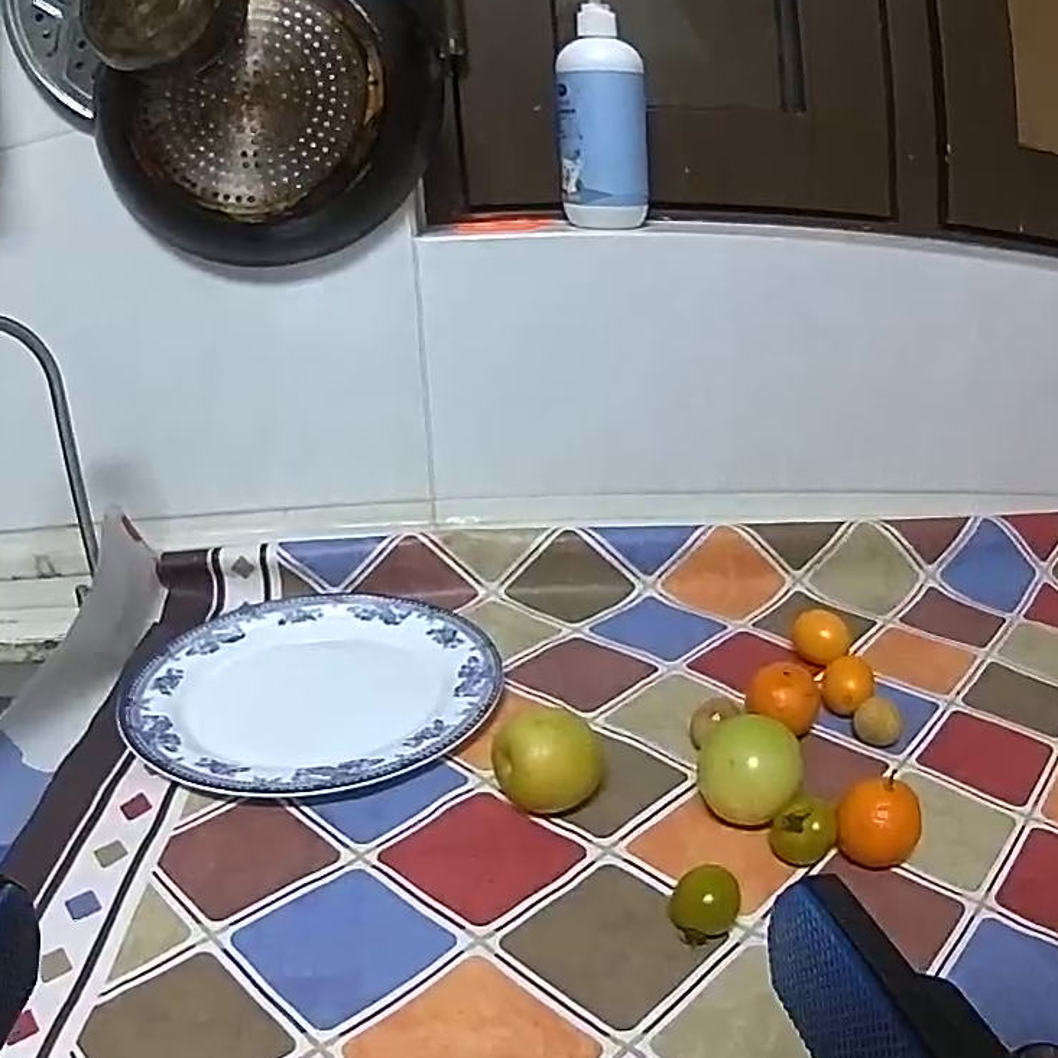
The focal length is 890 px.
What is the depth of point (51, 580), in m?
0.658
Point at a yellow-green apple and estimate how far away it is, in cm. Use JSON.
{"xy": [549, 759], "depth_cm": 38.3}
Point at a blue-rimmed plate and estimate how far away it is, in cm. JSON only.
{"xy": [182, 688], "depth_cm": 51.7}
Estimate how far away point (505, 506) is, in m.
0.622
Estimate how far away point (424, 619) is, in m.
0.566
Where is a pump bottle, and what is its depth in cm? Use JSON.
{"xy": [600, 109], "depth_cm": 49.6}
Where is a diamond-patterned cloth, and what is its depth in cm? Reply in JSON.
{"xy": [471, 1034], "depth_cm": 29.2}
